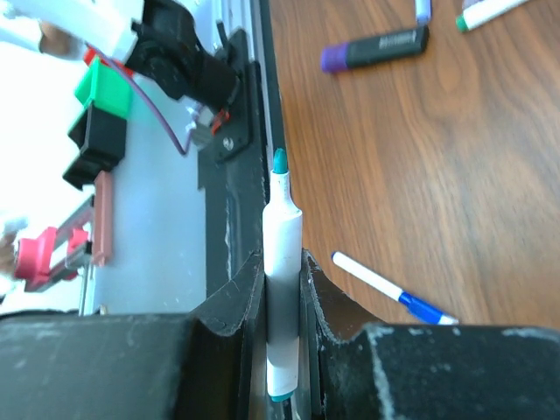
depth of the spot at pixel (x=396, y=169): 28.0 centimeters
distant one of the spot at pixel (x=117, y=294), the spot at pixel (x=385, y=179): the spot at pixel (x=117, y=294)
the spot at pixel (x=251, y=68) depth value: 45.6 centimeters
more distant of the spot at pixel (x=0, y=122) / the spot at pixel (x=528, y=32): the spot at pixel (x=0, y=122)
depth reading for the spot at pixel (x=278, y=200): 10.3 centimeters
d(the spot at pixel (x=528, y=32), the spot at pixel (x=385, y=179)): 13.7 centimeters
